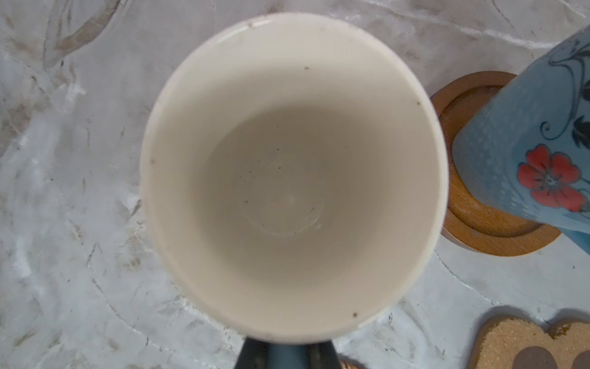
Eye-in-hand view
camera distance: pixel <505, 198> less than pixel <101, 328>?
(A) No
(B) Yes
B
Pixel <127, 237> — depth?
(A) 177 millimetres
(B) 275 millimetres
A
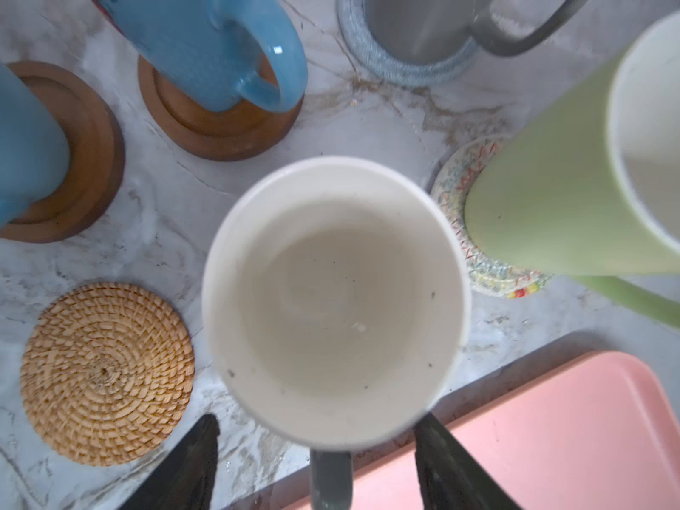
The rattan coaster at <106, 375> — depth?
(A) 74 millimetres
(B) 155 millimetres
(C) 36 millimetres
B
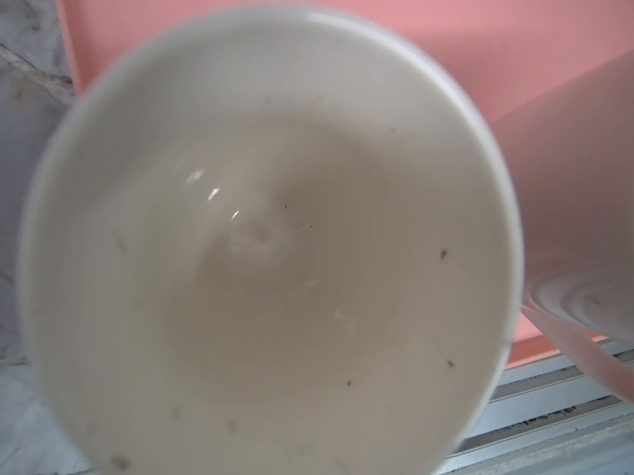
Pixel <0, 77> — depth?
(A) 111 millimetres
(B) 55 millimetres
A
